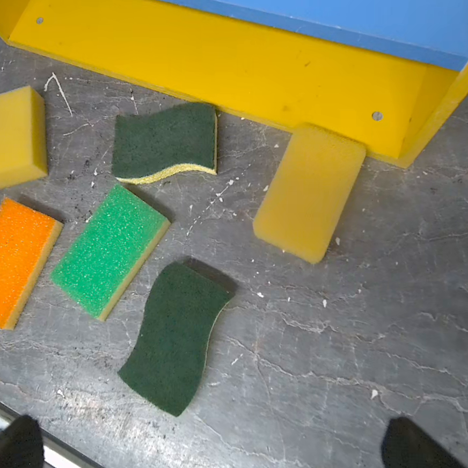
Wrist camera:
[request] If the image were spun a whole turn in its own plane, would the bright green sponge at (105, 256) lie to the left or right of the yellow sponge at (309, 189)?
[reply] left
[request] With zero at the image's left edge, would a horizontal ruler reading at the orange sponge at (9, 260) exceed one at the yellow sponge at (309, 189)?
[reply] no
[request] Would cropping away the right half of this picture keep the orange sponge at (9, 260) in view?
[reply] yes
